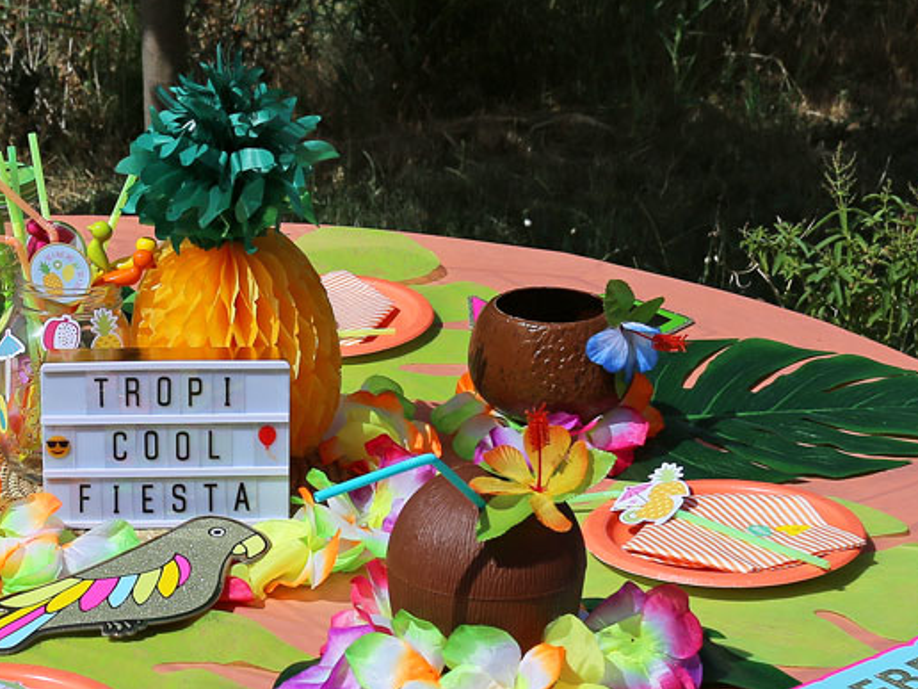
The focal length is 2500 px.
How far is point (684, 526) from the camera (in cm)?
201.0
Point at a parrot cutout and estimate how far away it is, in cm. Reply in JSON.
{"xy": [125, 588], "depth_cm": 192.5}
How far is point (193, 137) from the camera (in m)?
1.987
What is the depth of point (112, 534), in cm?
198.6
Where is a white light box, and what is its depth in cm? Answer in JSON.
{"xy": [164, 440], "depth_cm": 199.5}
